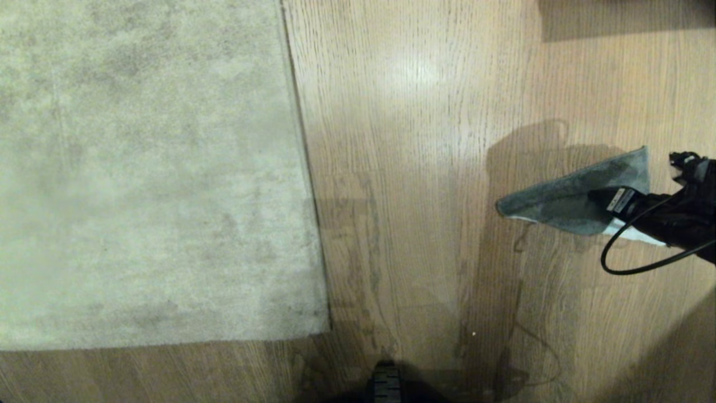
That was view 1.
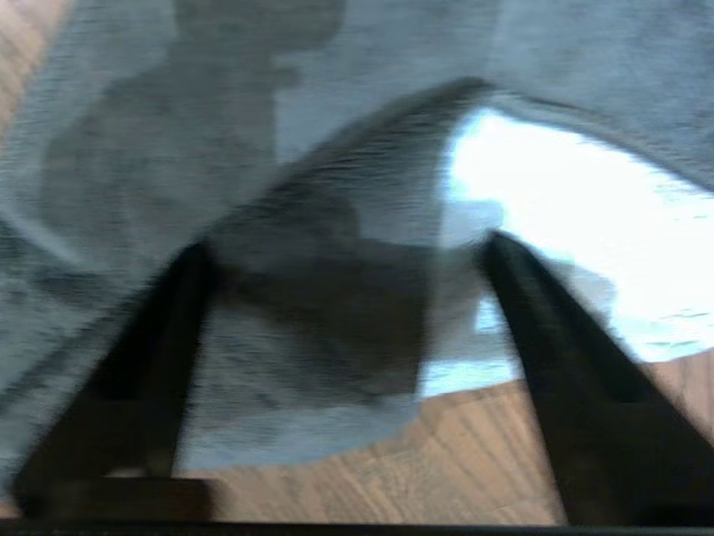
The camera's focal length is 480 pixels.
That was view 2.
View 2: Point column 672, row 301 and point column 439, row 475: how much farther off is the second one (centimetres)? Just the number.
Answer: 6.0
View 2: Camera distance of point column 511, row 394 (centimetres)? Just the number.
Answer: 18.8
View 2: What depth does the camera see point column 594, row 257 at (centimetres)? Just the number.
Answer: 14.4
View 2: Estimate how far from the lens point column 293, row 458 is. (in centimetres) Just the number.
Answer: 17.0
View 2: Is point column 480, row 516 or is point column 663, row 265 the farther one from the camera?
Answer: point column 480, row 516
